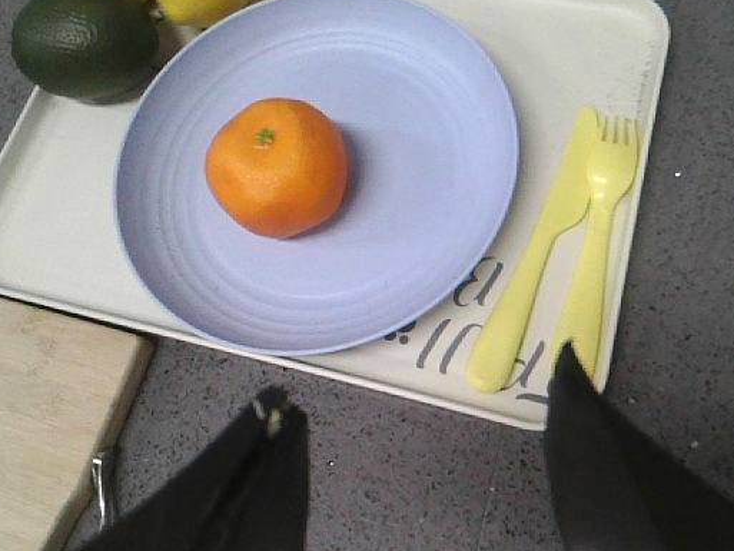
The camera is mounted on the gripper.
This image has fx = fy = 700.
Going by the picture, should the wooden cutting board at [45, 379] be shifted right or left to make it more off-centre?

left

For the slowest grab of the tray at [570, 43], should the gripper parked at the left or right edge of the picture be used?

left

